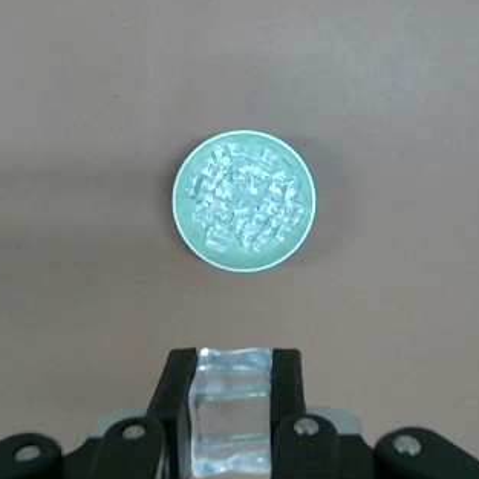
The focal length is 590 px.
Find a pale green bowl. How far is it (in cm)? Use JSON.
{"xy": [236, 259], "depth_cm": 58.3}
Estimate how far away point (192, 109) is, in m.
0.599
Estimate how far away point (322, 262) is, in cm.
61.7
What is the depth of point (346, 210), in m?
0.611
